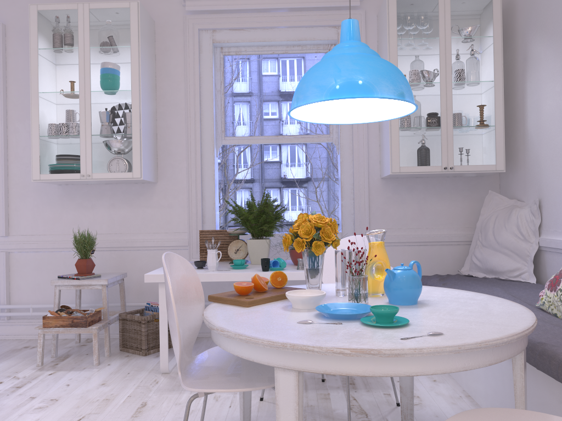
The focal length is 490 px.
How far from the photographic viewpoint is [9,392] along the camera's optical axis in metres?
2.71

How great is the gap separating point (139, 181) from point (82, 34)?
1.14m

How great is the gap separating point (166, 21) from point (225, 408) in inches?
119

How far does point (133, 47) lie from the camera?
11.6 feet

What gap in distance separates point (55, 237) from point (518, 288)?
11.3 ft

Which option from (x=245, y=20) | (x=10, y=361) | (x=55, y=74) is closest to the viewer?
(x=10, y=361)

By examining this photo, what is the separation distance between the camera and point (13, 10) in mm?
3976

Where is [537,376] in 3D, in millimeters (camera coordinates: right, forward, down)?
(961, 1824, 624)

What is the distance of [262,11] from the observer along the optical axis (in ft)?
12.9

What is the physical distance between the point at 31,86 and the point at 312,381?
2870 millimetres

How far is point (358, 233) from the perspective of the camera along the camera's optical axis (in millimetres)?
3897

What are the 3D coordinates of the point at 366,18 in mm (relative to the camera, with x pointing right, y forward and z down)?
(689, 3904, -1543)

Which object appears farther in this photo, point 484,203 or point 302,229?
point 484,203

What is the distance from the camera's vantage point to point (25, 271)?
3.96 metres

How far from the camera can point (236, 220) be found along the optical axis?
334 centimetres

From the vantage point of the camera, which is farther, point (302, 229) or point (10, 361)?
point (10, 361)

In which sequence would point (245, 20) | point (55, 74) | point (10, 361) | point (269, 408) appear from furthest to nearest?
point (245, 20) → point (55, 74) → point (10, 361) → point (269, 408)

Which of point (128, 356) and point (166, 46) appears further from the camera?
point (166, 46)

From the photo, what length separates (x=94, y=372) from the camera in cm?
303

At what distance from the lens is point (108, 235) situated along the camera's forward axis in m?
3.94

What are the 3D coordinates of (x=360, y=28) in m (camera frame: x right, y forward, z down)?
(0.63, 3.90, -1.46)

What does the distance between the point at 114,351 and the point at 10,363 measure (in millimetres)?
661

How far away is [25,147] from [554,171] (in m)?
3.92
